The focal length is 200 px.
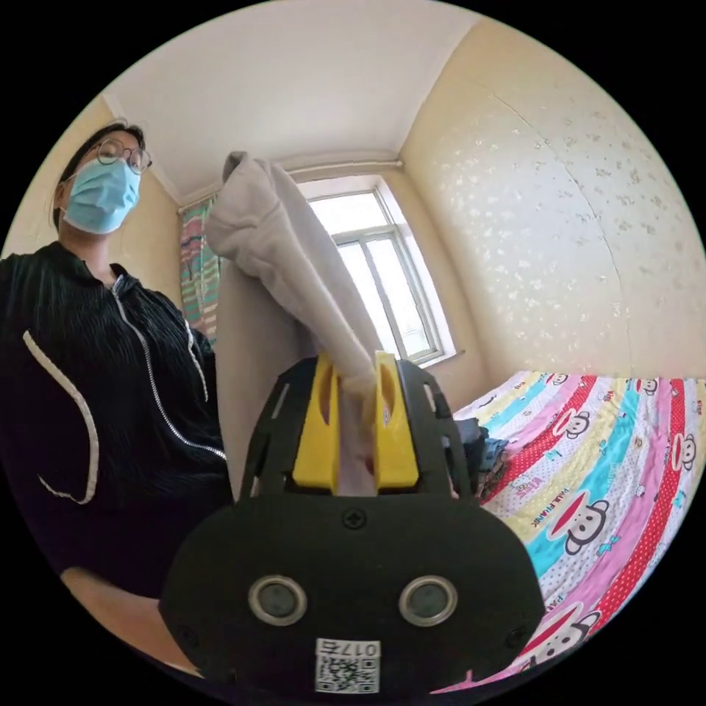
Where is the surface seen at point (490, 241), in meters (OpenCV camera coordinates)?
(0.935, -0.798, 1.076)

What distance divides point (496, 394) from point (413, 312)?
3.181 ft

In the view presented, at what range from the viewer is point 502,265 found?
1.069 m

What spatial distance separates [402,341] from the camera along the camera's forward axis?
5.427 feet

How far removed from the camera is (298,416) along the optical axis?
0.255 ft

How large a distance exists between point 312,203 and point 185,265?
1.242 metres

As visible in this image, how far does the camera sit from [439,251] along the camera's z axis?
151.8 cm

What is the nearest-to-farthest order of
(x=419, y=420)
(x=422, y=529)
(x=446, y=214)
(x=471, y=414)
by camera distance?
(x=422, y=529) < (x=419, y=420) < (x=471, y=414) < (x=446, y=214)

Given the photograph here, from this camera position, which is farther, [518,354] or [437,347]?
[437,347]

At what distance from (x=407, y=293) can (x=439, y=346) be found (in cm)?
54.3

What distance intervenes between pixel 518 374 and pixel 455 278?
920 mm

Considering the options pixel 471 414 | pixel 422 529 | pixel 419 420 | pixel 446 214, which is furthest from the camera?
pixel 446 214

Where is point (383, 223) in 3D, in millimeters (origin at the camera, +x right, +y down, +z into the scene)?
(290, -1289, 1691)

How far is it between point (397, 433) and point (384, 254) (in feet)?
6.230

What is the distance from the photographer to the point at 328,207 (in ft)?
5.260

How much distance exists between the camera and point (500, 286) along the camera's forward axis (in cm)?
115.4

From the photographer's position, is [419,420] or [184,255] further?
[184,255]

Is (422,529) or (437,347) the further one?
(437,347)

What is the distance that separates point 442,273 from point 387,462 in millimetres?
1790

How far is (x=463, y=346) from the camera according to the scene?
60.13 inches

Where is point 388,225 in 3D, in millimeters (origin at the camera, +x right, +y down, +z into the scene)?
(327, -1224, 1636)

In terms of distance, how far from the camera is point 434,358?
160.7 cm

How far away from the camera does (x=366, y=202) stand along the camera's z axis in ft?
5.465
